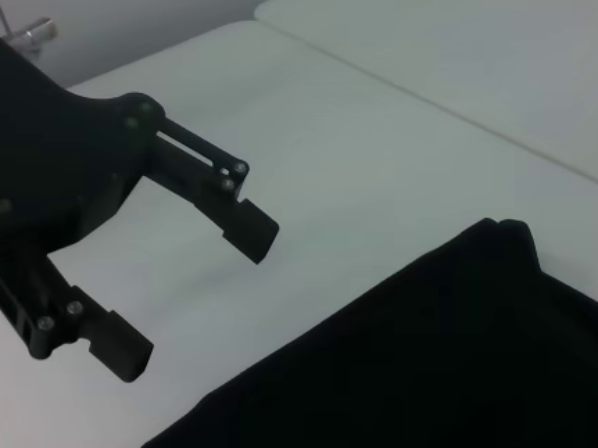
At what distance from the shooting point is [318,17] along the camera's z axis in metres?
0.80

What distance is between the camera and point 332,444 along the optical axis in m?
0.39

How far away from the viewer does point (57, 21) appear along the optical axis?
828 millimetres

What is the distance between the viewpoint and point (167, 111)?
71.0cm

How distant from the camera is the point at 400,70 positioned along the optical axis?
677 mm

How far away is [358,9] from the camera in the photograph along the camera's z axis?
797mm

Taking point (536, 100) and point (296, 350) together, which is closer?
point (296, 350)

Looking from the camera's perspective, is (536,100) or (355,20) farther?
(355,20)

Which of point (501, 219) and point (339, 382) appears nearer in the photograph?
point (339, 382)

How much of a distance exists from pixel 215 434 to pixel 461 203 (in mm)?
211

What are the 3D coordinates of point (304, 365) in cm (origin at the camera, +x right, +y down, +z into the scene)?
(0.3, 7.2, 42.8)

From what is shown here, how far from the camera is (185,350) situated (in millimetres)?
463

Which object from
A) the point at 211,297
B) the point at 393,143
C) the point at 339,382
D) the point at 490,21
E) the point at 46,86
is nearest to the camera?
the point at 46,86

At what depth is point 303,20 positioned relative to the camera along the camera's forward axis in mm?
804

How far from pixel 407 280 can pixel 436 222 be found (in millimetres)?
60

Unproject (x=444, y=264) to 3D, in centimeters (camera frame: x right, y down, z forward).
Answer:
(8.0, 2.2, 46.3)

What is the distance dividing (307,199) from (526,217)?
14.3 cm

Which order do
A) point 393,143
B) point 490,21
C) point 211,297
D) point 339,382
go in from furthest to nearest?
1. point 490,21
2. point 393,143
3. point 211,297
4. point 339,382

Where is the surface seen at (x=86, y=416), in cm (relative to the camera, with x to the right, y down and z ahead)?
(-10.9, 9.9, 44.0)

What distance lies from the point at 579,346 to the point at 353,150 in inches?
9.38

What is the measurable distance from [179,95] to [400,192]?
0.893 feet

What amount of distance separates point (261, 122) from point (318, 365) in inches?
10.95

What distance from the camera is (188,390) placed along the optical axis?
1.438ft
